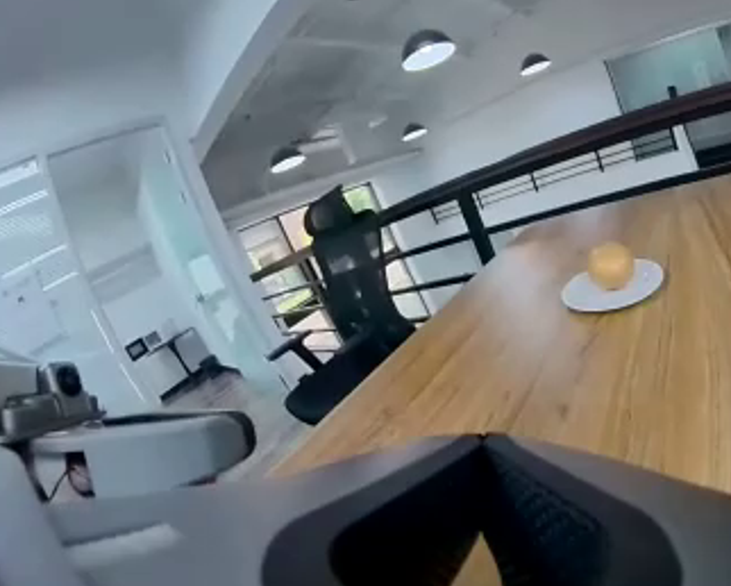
1. Between the spot at pixel (x=282, y=441) and the bun near (x=607, y=264), how far is it? Roughly is fine. Tell me briefly.
Just about 2.5 m.
2. Please report the distance between the lens and the bun near (x=607, y=264). Roughly is fine. Tell me briefly.
0.4 m or so.
3. I'm checking: the spot at pixel (x=182, y=346) further than 3 m from the camera?
Yes.
